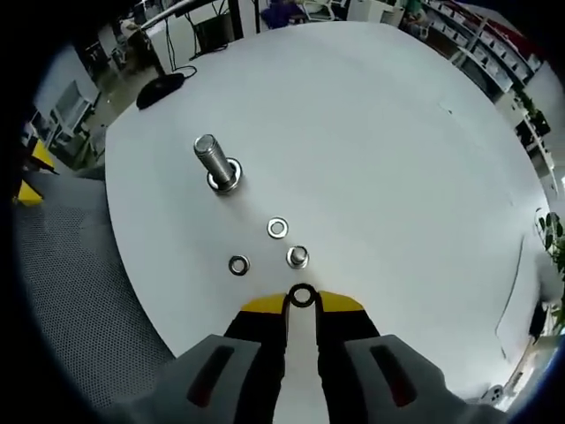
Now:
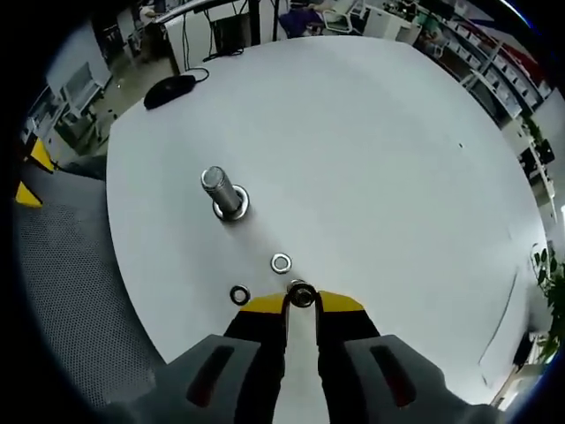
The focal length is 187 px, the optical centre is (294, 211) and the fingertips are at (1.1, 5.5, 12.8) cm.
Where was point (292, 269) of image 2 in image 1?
[289, 234]
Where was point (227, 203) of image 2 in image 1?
[219, 172]
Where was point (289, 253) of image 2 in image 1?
[285, 218]
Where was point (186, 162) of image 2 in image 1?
[180, 152]
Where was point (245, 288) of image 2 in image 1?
[244, 258]
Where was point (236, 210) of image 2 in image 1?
[229, 180]
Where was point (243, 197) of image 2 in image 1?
[236, 168]
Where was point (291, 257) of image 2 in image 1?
[288, 222]
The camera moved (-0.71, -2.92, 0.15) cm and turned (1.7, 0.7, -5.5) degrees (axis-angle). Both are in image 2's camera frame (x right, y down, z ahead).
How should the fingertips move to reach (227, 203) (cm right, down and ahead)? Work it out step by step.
In image 1: (219, 172)
Lens distortion: too large to triangulate
Estimated depth ≈ 14.7 cm
Right of the camera ≈ -5.6 cm
Down from the camera ≈ -0.6 cm
Offset = (right, down, depth) − fingertips = (-5.6, -0.6, 14.7) − (1.1, 5.5, 12.8) = (-6.7, -6.1, 1.9) cm
Between the fingers? no
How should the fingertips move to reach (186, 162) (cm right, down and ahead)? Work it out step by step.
In image 1: (180, 152)
Lens distortion: too large to triangulate
Estimated depth ≈ 19.8 cm
Right of the camera ≈ -13.4 cm
Down from the camera ≈ -6.0 cm
Offset = (right, down, depth) − fingertips = (-13.4, -6.0, 19.8) − (1.1, 5.5, 12.8) = (-14.5, -11.5, 7.0) cm
Between the fingers? no
